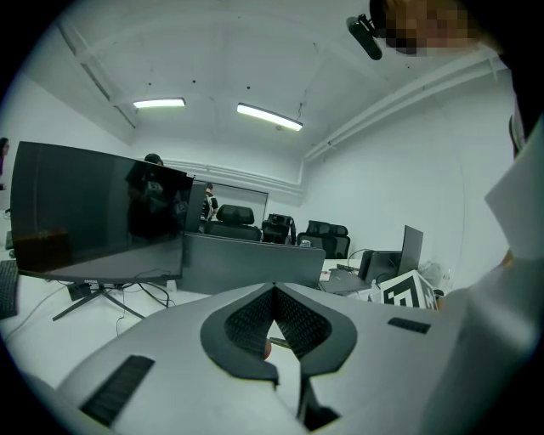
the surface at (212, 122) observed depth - 2.74 m
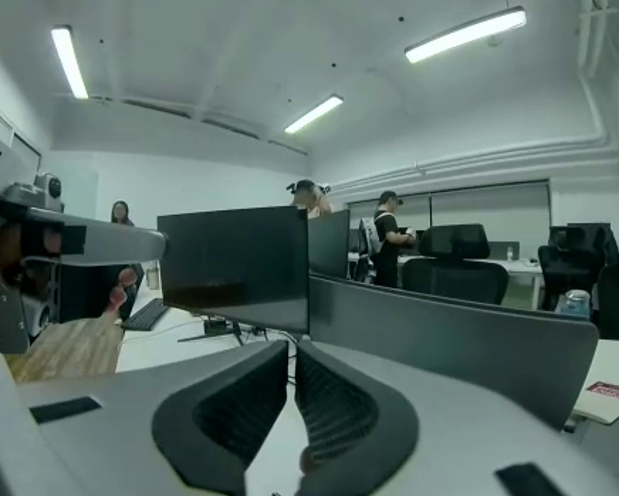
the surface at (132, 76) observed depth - 2.08 m
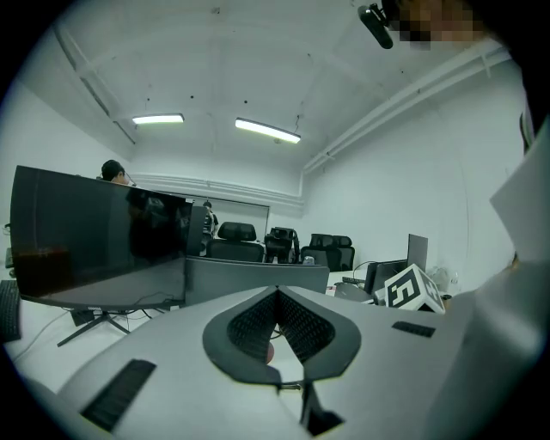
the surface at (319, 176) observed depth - 3.28 m
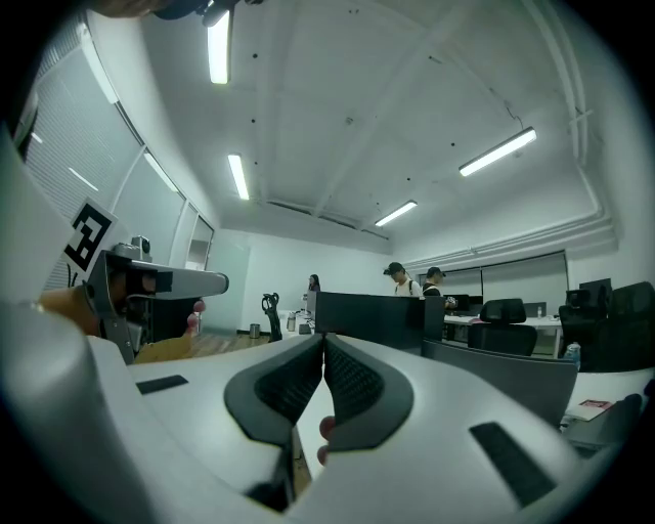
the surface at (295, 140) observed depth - 2.28 m
